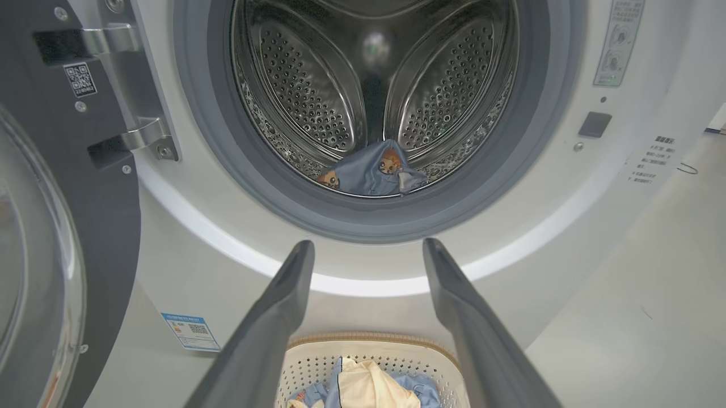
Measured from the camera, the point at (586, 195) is 266 millimeters away.
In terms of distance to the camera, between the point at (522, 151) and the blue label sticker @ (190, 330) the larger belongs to the blue label sticker @ (190, 330).
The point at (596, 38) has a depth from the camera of 194 millimeters.
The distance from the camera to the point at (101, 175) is 189 millimeters.
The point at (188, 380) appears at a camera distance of 416 millimeters.
